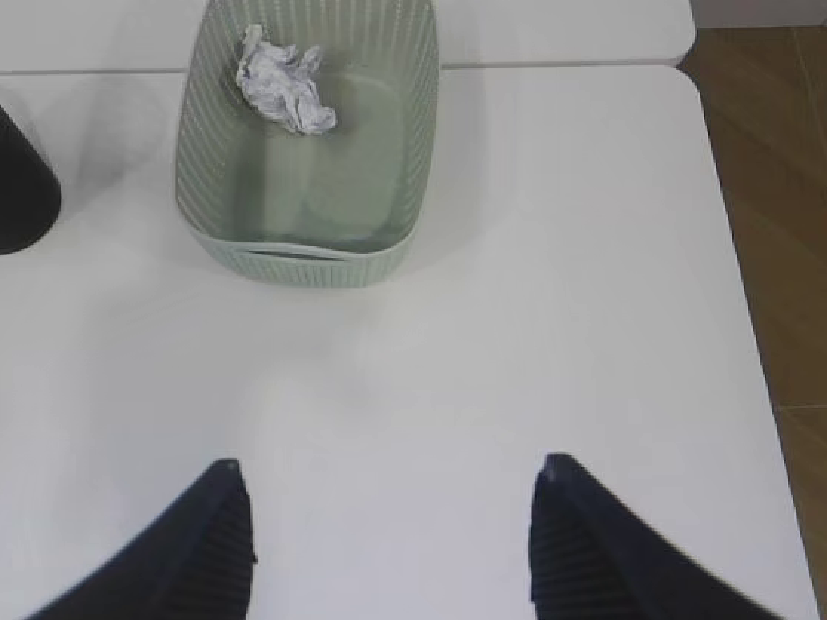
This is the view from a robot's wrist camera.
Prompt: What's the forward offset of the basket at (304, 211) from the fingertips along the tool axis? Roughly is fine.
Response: 16 inches

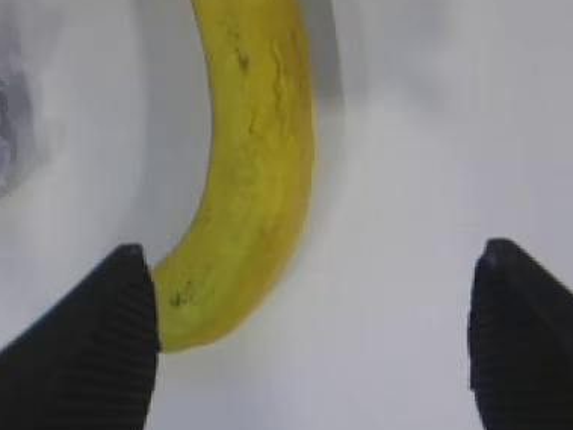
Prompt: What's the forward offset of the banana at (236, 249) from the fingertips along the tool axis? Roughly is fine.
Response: 4 inches

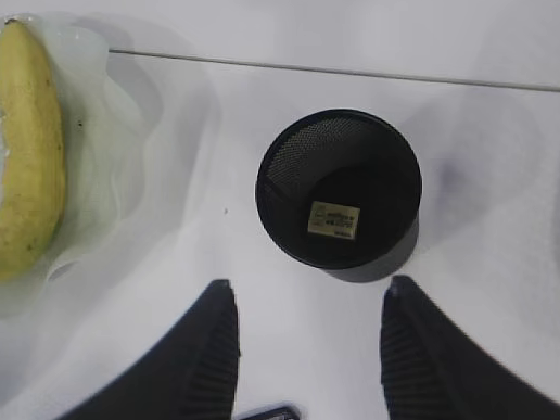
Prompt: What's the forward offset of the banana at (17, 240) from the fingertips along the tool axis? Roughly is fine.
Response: 8 inches

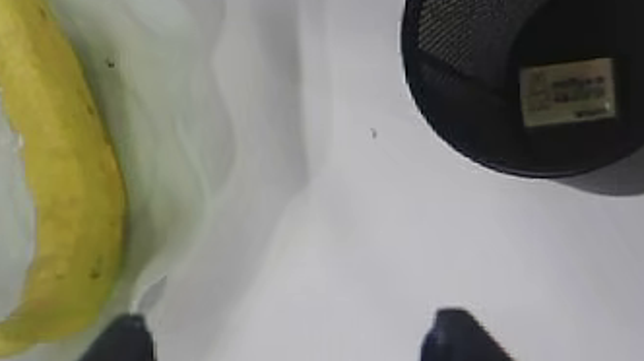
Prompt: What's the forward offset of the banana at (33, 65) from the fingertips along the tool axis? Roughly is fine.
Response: 12 inches

